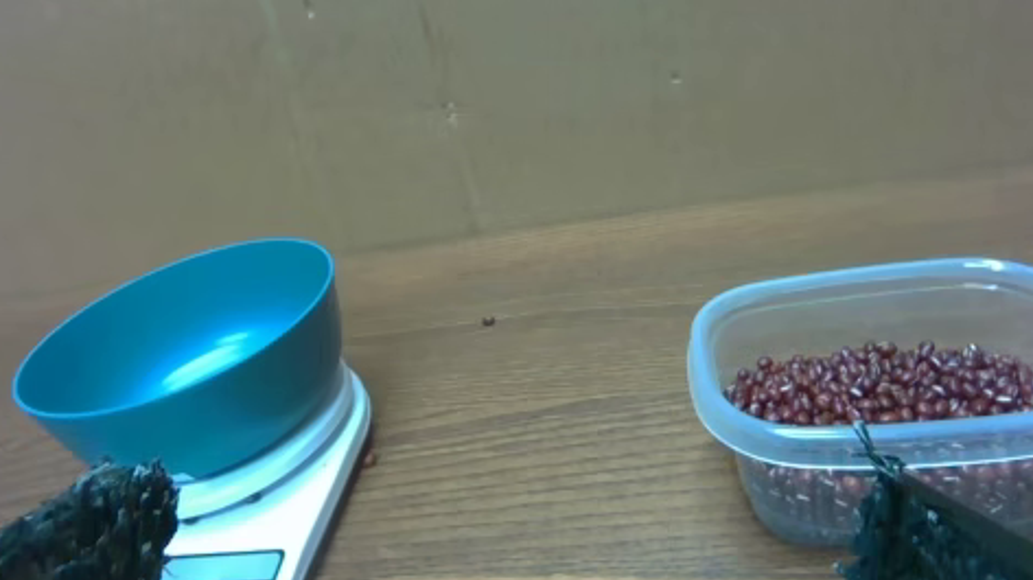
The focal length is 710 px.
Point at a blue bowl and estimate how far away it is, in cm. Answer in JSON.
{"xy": [213, 388], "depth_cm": 31.7}
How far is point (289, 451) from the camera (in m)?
0.36
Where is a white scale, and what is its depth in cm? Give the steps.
Position in the image: (257, 513)
Opposite edges: (192, 481), (324, 536)
Apparent span = √((324 − 192)² + (536 − 481)²) = 143 px
Physical span ≈ 7.1 cm
Depth = focal length × physical span ÷ apparent span = 710 × 7.1 ÷ 143 = 35.3 cm
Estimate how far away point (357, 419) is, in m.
0.40
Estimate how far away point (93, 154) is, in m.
0.69
